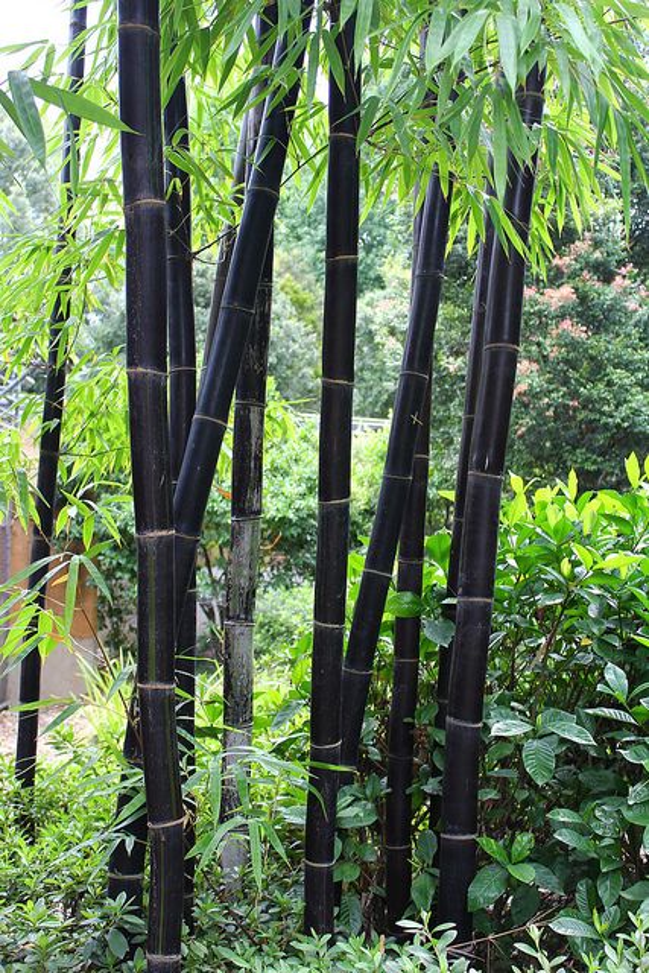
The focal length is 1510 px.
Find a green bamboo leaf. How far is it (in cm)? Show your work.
Pixel: (500, 146)
Opposite edges: (497, 91), (502, 198)
Size in pixels = √((502 − 497)² + (198 − 91)²) = 107 px
Physical size ≈ 17.0 cm
Depth = focal length × physical size ÷ size in pixels = 1510 × 17.0 ÷ 107 = 239.9 cm
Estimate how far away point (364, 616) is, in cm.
309.9
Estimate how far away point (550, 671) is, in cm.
325.6
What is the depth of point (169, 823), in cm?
251.6
